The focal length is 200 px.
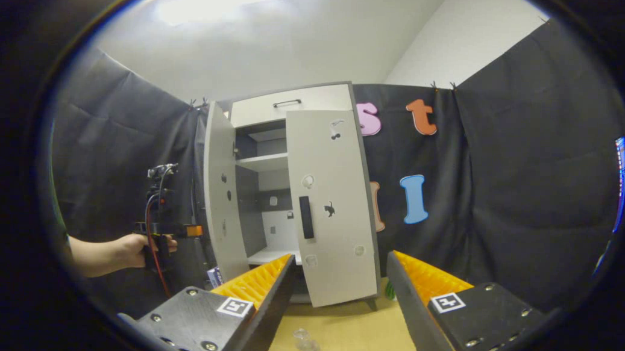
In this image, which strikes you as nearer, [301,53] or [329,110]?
[329,110]

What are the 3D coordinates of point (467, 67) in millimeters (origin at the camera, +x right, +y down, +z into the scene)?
(1166, -978, 896)

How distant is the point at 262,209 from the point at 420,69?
2207 millimetres

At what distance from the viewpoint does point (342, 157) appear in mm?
678

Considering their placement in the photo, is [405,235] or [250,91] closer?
[405,235]

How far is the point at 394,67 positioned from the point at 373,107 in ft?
6.636

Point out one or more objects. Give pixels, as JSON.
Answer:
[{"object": "counter", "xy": [349, 327]}, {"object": "clear bottle", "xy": [308, 347]}, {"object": "cabinet", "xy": [289, 194]}]

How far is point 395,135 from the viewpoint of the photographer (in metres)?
1.047

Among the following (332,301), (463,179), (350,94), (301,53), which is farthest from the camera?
(301,53)

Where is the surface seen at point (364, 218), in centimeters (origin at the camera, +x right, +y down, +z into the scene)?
(17.9, 17.2, 63.5)

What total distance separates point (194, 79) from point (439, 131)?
9.867ft

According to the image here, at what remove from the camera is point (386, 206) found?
1003 millimetres

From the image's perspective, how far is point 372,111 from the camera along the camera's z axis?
108.4cm

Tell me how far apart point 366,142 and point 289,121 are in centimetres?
52.4

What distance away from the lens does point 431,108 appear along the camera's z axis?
1062 millimetres

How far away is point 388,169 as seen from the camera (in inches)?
40.37

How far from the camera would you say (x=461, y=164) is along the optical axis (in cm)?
96.4

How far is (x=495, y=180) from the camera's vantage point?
73.6 cm
